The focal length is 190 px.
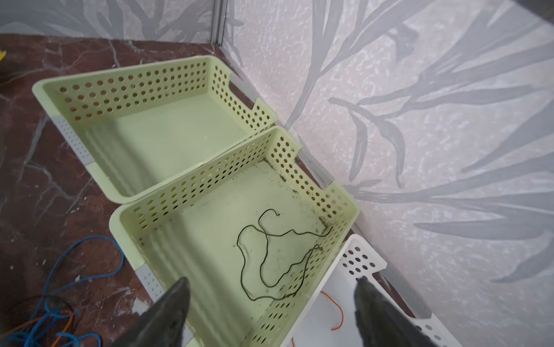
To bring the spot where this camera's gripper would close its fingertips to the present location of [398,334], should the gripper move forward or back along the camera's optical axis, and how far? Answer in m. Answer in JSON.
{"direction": "back", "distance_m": 0.031}

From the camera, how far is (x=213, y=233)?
30.8 cm

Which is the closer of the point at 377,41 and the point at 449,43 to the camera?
the point at 449,43

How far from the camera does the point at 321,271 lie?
0.252 m

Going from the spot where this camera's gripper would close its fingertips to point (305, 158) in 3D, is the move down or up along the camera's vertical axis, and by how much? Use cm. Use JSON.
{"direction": "up", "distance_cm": 7.9}

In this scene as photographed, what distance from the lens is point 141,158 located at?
1.085ft

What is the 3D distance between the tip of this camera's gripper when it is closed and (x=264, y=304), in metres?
0.224

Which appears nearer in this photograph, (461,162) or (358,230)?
(461,162)

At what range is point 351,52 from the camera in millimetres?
355

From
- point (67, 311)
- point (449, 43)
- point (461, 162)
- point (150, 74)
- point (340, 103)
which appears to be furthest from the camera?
point (340, 103)

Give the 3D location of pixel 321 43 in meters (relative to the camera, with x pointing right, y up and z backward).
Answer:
(0.102, 0.249, -0.395)

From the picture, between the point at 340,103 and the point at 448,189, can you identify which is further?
the point at 340,103

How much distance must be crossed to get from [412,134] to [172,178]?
373 mm

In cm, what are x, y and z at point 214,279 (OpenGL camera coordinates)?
(-8.0, -13.8, -27.6)

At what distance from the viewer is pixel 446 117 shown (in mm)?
283

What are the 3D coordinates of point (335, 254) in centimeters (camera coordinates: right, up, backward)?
(9.0, -10.4, -27.1)

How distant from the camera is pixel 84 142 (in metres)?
0.309

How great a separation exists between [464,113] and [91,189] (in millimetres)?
540

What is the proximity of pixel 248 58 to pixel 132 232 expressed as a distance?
524 millimetres

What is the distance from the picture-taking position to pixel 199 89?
449 mm

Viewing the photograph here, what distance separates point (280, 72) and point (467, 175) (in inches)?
16.40

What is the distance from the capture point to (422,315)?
277 mm

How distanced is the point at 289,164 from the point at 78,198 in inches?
13.17

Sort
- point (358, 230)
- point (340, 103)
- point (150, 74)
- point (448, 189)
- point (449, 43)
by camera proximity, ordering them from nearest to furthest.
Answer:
point (449, 43) → point (448, 189) → point (150, 74) → point (340, 103) → point (358, 230)

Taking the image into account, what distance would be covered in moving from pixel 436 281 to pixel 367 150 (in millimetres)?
254

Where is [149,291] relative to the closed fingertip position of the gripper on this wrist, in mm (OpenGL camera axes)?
(-115, -52, -88)

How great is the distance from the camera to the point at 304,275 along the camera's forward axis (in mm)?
278
